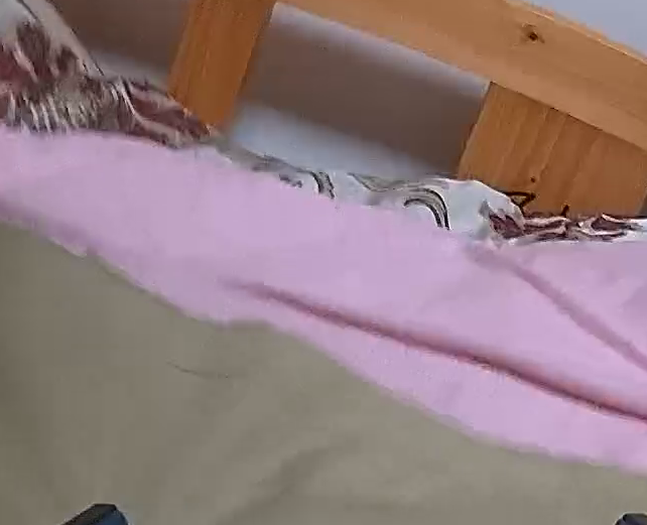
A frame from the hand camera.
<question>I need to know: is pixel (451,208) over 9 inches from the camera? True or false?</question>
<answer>true</answer>
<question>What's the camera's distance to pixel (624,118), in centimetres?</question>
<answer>around 41.2 centimetres</answer>
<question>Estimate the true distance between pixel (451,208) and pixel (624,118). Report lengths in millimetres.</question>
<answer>around 125 millimetres</answer>
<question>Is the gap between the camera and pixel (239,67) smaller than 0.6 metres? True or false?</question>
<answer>true</answer>
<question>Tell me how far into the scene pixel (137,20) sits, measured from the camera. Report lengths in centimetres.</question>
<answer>around 45.7 centimetres</answer>
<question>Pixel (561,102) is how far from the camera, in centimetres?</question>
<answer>around 41.6 centimetres</answer>
